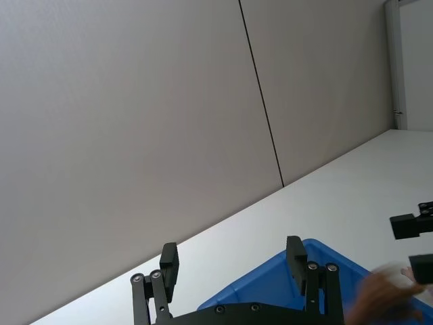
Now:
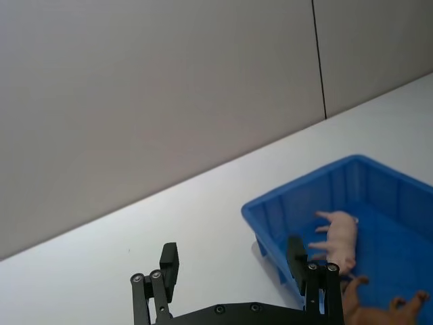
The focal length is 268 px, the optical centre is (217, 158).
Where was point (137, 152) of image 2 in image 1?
[88, 239]
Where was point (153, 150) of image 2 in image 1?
[106, 235]
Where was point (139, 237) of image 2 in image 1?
out of view
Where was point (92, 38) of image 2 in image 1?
[40, 128]
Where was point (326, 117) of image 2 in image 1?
[283, 185]
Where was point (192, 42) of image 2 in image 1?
[146, 125]
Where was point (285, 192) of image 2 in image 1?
[241, 290]
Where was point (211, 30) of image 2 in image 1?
[165, 113]
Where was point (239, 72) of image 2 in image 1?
[195, 150]
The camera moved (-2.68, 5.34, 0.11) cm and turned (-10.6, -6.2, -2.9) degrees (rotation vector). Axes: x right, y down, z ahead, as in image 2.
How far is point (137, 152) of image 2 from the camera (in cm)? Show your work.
In image 1: (88, 239)
Lens distortion: small
Without the rotation = (88, 239) rotated by (10.6, 6.2, 2.9) degrees = (123, 180)
Disparity in y = 180 − 152 = 28 px
Pixels from centre = 180 − 158 = 22 px
Depth = (focal length × move down − pixels from centre × move ahead) / disparity = (268 × 5.34 − 22 × 0.11) / 28 = (1431.12 − 2.42) / 28 = 1428.7 / 28 = 51.0 cm
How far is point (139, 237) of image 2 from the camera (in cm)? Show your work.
In image 1: out of view, so can't triangulate
Depth ≈ 42.4 cm
